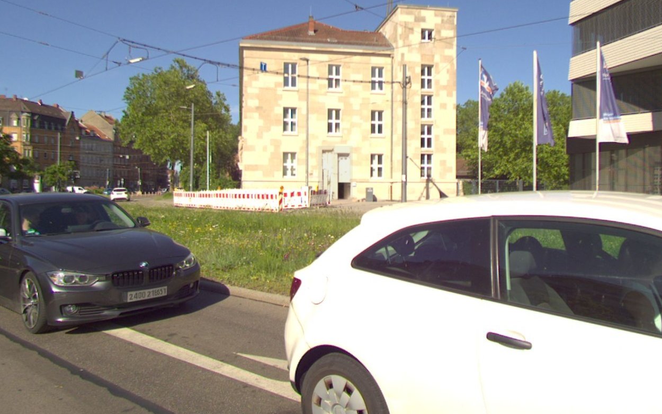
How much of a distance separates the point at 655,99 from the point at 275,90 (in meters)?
26.1

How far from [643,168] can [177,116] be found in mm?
53064

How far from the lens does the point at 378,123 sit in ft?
142

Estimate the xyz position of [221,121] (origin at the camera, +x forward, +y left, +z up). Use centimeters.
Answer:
(6796, 1417, 1085)

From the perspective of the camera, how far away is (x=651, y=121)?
3083cm

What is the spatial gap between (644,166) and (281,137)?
991 inches

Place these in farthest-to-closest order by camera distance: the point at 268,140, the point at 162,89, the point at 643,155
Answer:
the point at 162,89
the point at 268,140
the point at 643,155

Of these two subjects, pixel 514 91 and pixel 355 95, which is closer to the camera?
pixel 355 95

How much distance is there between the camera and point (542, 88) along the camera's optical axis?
22511mm

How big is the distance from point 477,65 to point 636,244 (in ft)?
76.0

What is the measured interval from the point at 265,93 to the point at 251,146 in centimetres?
422

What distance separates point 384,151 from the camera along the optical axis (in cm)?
4331

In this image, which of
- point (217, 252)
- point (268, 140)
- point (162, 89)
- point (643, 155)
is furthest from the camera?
point (162, 89)

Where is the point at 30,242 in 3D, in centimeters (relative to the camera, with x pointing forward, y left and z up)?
(572, 324, -37)

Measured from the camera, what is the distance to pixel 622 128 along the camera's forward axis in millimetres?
20836

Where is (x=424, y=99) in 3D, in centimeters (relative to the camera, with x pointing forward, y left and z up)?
(4247, -754, 850)

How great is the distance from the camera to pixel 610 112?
69.1 ft

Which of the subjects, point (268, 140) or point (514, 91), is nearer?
point (268, 140)

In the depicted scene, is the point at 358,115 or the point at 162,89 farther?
the point at 162,89

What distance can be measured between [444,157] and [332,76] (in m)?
11.1

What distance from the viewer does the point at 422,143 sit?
49.5 meters

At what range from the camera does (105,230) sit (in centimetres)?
653

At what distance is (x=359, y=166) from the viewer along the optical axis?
42939 millimetres
